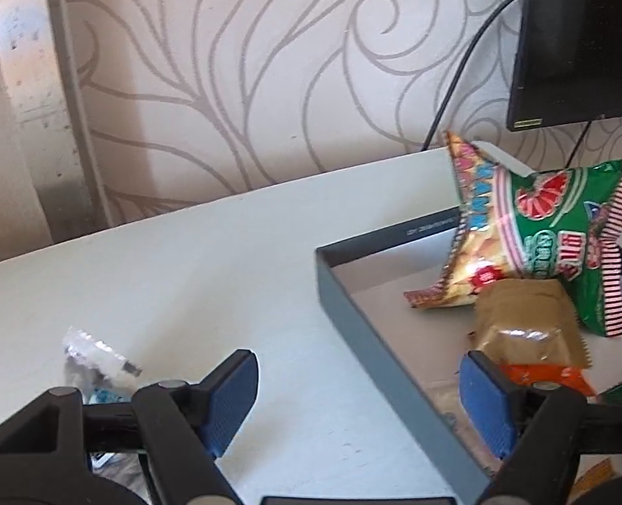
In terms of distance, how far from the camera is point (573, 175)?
0.251 meters

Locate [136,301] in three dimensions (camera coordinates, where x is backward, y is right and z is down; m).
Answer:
(-0.311, -0.114, 0.032)

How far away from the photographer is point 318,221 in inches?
14.78

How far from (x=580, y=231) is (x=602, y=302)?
0.200 ft

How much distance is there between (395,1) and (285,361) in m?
0.399

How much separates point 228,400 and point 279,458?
112 mm

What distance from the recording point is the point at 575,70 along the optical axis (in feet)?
1.652

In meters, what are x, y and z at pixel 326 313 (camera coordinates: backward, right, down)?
(-0.295, 0.009, 0.036)

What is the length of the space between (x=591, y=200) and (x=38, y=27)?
0.405m

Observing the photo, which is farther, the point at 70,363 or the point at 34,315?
the point at 34,315

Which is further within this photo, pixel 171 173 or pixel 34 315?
pixel 171 173

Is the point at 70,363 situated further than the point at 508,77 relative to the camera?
No

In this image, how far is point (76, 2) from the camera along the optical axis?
371 millimetres

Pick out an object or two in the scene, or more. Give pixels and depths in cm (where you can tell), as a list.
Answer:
- dark grey box [382,353]: 22.1 cm
- small clear packet [98,360]
- brown packet [528,320]: 20.5 cm
- gold bag [468,233]: 25.4 cm
- white table [61,293]: 31.8 cm

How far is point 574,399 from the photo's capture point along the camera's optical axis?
9.2 cm

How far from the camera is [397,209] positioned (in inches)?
15.13

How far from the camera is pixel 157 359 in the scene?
27.2 cm

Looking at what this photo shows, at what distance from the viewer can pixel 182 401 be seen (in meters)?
0.110
